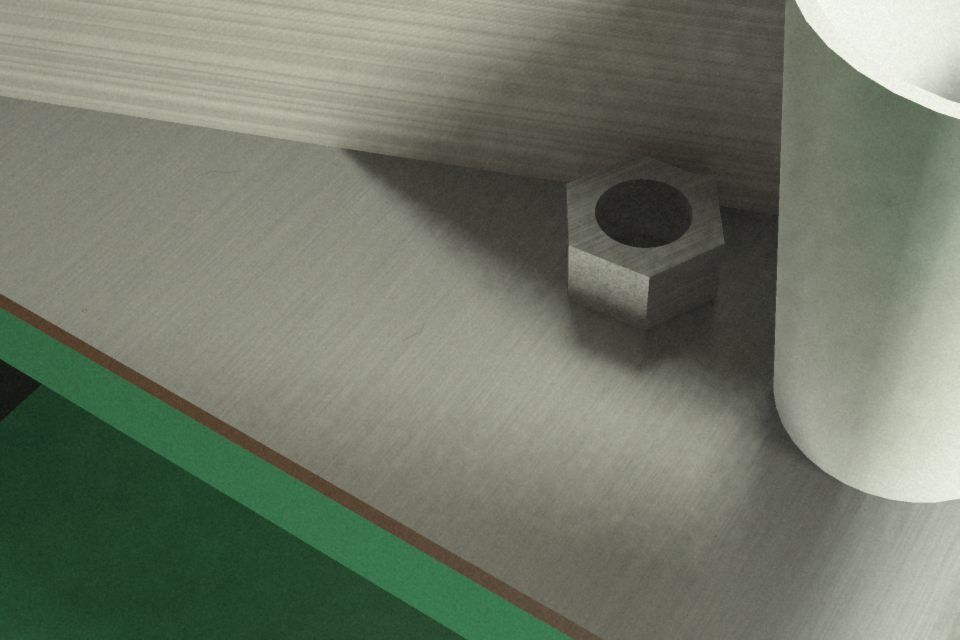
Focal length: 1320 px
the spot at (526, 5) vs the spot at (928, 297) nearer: the spot at (928, 297)
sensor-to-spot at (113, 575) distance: 98.0 centimeters
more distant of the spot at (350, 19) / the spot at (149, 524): the spot at (149, 524)
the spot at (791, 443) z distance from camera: 26.0 centimeters
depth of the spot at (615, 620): 23.6 centimeters
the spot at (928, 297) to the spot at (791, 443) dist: 6.6 centimeters
